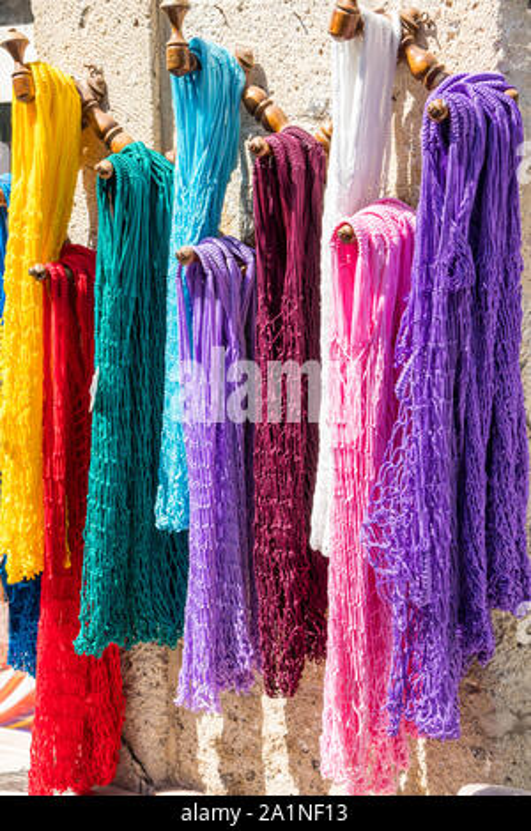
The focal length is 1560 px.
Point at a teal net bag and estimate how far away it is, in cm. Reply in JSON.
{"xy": [131, 416], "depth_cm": 170.7}
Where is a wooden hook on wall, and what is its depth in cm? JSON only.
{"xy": [98, 114], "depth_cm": 177.8}
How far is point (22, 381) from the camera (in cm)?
173.6
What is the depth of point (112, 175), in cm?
167.2
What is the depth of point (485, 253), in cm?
147.7
